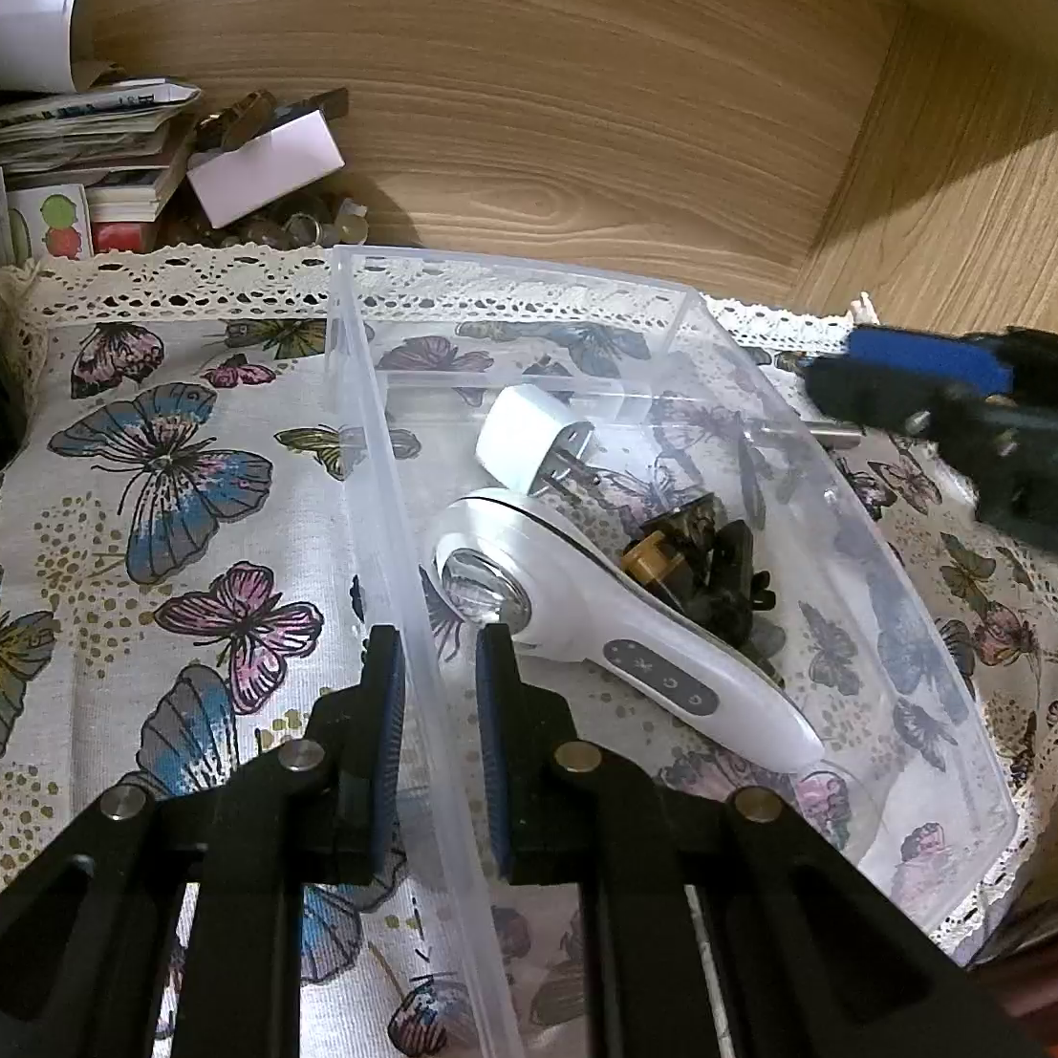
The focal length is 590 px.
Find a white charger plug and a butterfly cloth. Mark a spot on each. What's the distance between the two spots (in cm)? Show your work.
White charger plug: at (530, 438), depth ≈ 21.0 cm
Butterfly cloth: at (179, 471), depth ≈ 20.7 cm
Difference across the image ≈ 13.2 cm
Depth difference = 21.0 - 20.7 = 0.3 cm
Total distance = sqrt(difference across the image^2 + depth difference^2) = sqrt(13.2^2 + 0.3^2) = 13.2 cm
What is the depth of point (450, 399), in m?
0.262
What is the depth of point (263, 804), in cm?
6.7
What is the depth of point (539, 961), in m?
0.120
